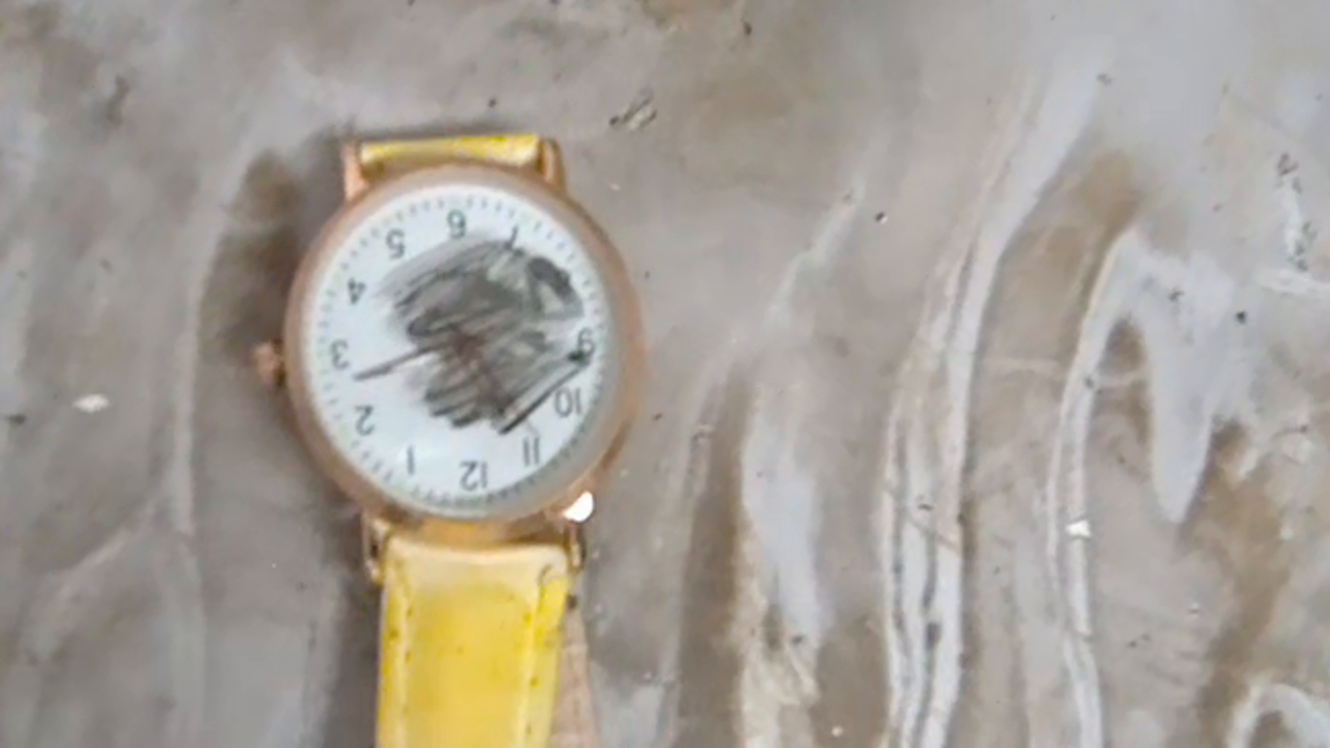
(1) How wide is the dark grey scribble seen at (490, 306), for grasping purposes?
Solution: 1.5 cm.
